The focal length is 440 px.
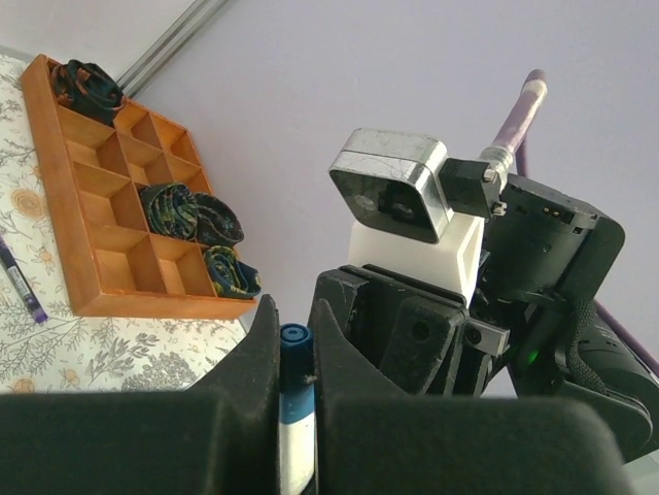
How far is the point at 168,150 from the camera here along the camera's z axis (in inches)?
28.80

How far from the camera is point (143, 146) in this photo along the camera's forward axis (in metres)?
0.63

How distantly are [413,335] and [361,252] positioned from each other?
52mm

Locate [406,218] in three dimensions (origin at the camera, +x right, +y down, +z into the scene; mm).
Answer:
(30, -12, 179)

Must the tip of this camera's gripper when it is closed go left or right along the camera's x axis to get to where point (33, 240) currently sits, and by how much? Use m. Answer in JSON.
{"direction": "left", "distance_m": 0.298}

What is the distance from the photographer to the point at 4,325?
1.219ft

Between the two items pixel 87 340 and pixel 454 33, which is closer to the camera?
pixel 87 340

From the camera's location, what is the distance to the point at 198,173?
2.387 ft

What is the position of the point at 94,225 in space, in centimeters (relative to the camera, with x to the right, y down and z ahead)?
(-25.6, -2.4, 46.8)

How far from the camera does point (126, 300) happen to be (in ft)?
1.49

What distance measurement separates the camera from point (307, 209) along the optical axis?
71.2 centimetres

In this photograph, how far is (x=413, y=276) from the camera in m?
0.19

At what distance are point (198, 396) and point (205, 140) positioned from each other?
77.7cm

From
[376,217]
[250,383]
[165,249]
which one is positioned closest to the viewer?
[250,383]

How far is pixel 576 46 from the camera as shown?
58.0 centimetres

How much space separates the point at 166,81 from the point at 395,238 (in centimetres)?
71.9

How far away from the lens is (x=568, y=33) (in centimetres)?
58.1

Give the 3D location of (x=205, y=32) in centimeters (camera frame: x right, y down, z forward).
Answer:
(-21.1, -36.4, 74.1)

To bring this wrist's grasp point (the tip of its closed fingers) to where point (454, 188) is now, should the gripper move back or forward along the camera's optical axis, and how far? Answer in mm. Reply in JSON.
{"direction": "forward", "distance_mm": 19}

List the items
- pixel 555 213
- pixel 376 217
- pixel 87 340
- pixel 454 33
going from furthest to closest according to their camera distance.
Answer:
pixel 454 33
pixel 87 340
pixel 555 213
pixel 376 217

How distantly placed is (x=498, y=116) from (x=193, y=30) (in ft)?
1.68

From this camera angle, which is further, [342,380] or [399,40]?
[399,40]

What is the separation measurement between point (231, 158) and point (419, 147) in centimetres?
62.3

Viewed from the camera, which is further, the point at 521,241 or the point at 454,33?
the point at 454,33

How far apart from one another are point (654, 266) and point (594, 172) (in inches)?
5.42

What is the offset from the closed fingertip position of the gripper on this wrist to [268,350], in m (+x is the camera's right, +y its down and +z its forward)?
(-0.005, 0.003, -0.050)

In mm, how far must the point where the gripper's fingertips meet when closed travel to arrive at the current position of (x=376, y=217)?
61
